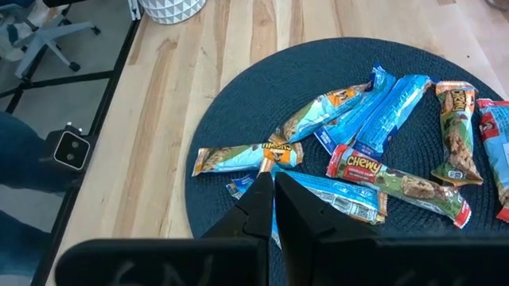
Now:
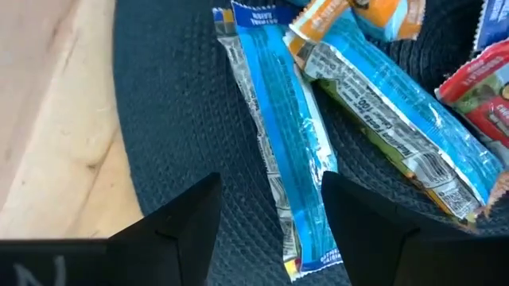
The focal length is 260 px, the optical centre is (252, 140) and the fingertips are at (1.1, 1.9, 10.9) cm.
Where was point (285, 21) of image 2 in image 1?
[255, 177]
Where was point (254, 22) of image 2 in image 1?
[243, 183]
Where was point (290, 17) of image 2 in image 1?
[256, 175]
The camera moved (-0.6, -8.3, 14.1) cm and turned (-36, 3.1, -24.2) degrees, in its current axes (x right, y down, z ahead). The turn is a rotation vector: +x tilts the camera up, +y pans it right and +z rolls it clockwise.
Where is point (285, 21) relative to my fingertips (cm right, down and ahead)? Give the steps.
Same point in image 1: (255, 177)
Lens distortion: small
Corrected for the turn = (255, 177) rotated by (36, -3.1, 24.2) degrees = (261, 2)
Shift in x = 261 - 285 = -24 px
Pixels from centre = 261 - 252 = 9 px
Depth = (focal length * move right - pixels from centre * move ahead) / shift = (260 * (-0.6) - 9 * 14.1) / (-24) = (-156 - 126.9) / (-24) = -282.9 / (-24) = 11.8 cm
Right of the camera = (x - centre x) * depth / focal length = (285 - 252) * 11.8 / 260 = 1.5 cm
Down from the camera = (y - centre y) * depth / focal length = (21 - 140) * 11.8 / 260 = -5.4 cm
From the fingertips = (right, down, depth) - fingertips = (1.5, -5.4, 11.8) - (1.1, 1.9, 10.9) = (0.4, -7.3, 0.9) cm
Between the fingers? no
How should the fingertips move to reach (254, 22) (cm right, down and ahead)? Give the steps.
Same point in image 1: (243, 183)
Lens distortion: small
Corrected for the turn = (243, 183) rotated by (36, -3.1, 24.2) degrees = (246, 3)
Shift in y = 3 - 22 = -19 px
Pixels from centre = 3 - 140 = -137 px
Depth = (focal length * move down - pixels from centre * move ahead) / shift = (260 * (-8.3) - (-137) * 14.1) / (-19) = (-2158 - (-1931.7)) / (-19) = -226.3 / (-19) = 11.9 cm
Right of the camera = (x - centre x) * depth / focal length = (254 - 252) * 11.9 / 260 = 0.1 cm
Down from the camera = (y - centre y) * depth / focal length = (22 - 140) * 11.9 / 260 = -5.4 cm
From the fingertips = (right, down, depth) - fingertips = (0.1, -5.4, 11.9) - (1.1, 1.9, 10.9) = (-1.0, -7.3, 1.0) cm
Between the fingers? no
